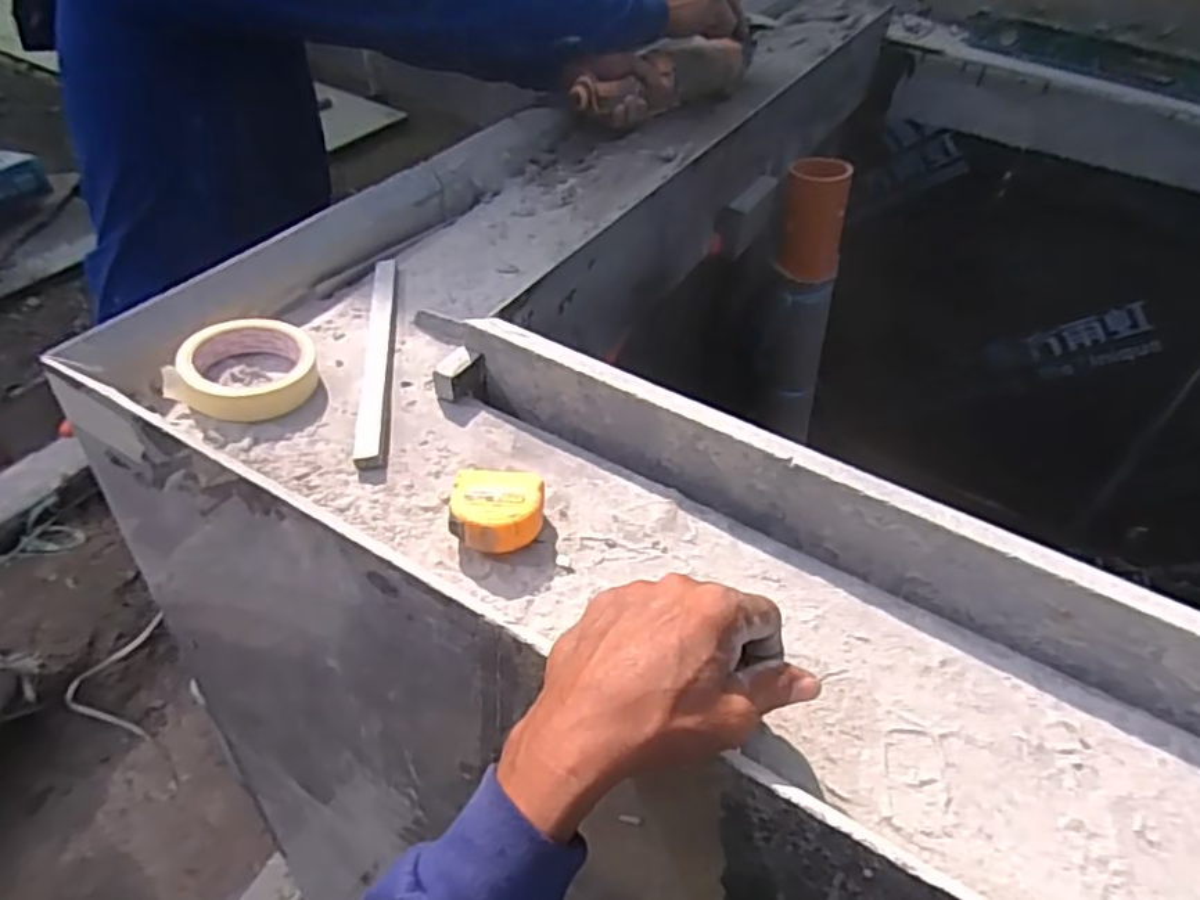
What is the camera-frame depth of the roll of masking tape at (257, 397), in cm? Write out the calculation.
Edge pixels: (161, 373), (319, 373)
Real size parallel to the image plane: about 11.8 cm
Size in pixels = 319 - 161 = 158 px
Focal length: about 800 px
Distance = focal length * real size / size in pixels = 800 * 11.8 / 158 = 59.7 cm
